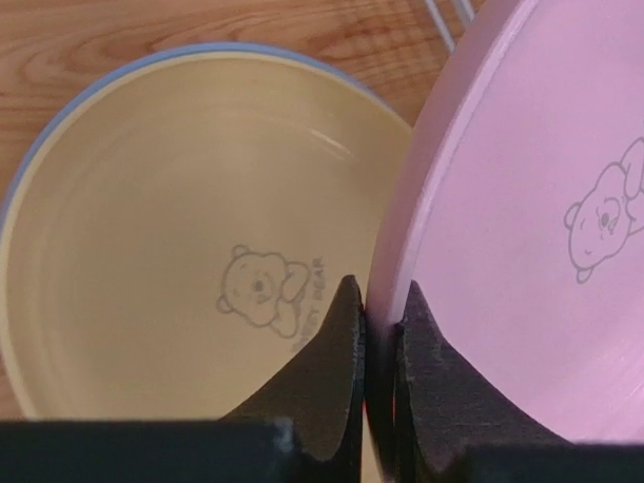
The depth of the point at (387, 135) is 12.8 in.
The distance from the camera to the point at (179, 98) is 11.6 in.
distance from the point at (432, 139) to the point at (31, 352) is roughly 8.0 in
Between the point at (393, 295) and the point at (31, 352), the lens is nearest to the point at (393, 295).
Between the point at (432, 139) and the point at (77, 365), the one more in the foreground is the point at (432, 139).
